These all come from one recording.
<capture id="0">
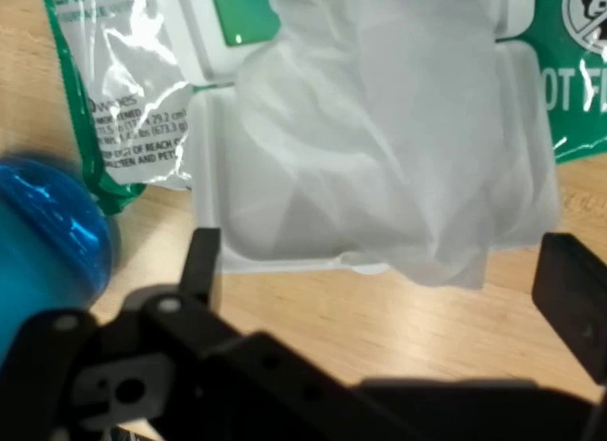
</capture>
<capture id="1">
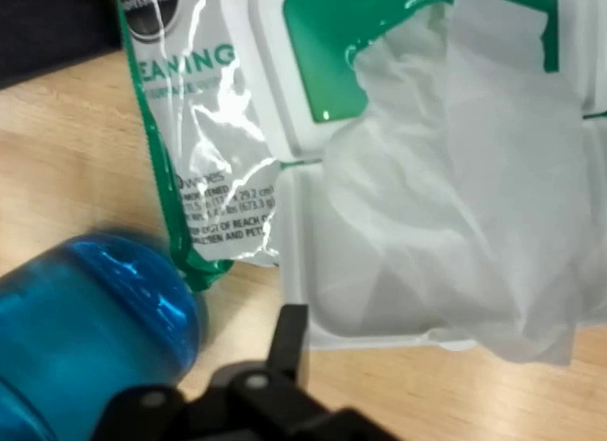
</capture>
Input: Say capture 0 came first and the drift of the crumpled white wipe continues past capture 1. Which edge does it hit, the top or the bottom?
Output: the bottom
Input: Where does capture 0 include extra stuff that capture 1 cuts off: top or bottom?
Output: bottom
